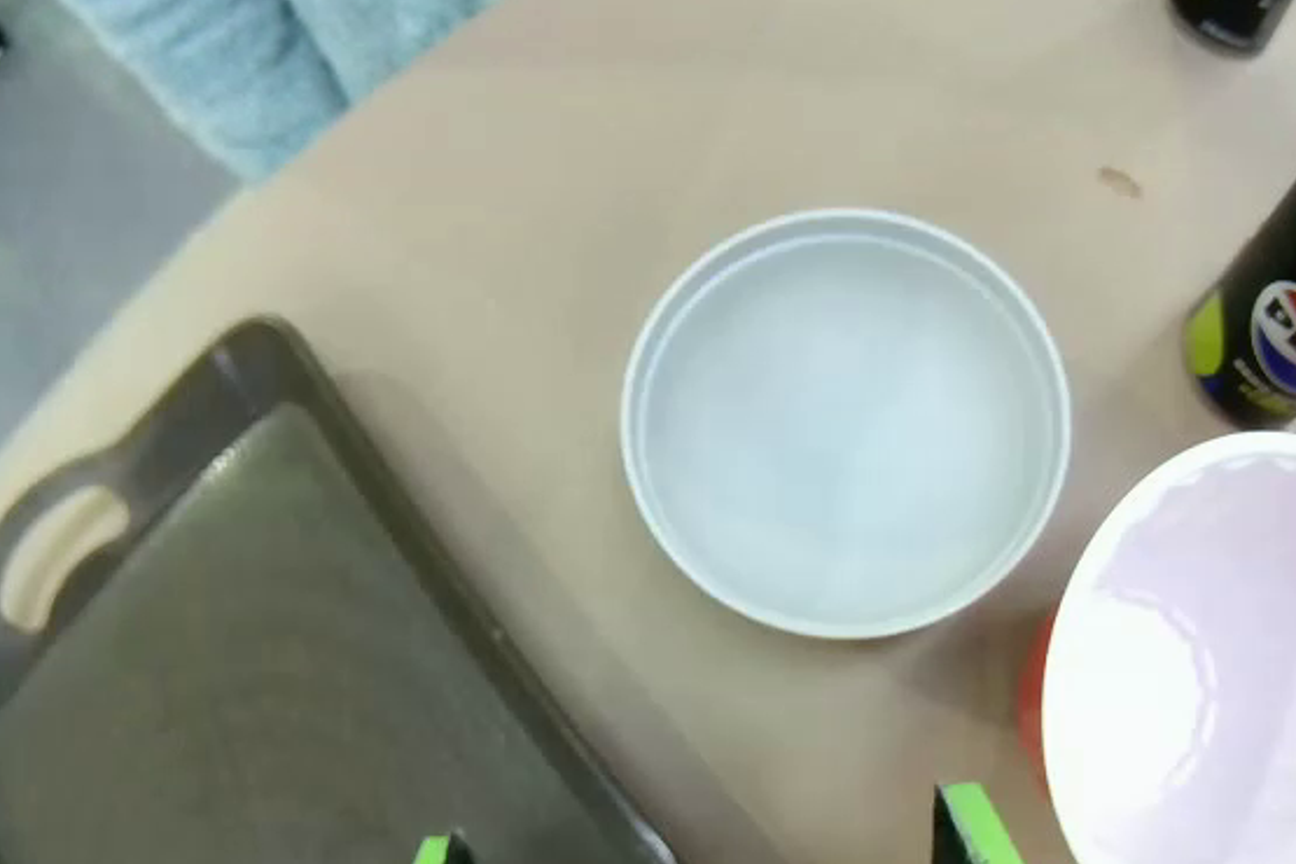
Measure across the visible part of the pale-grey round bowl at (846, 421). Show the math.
True size ≈ 11.2 cm
Opposite edges: (619, 424), (1070, 424)
Size in the image = 1070 - 619 = 451 px
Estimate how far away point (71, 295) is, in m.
1.24
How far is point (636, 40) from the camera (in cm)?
29.8
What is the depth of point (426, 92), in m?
0.31
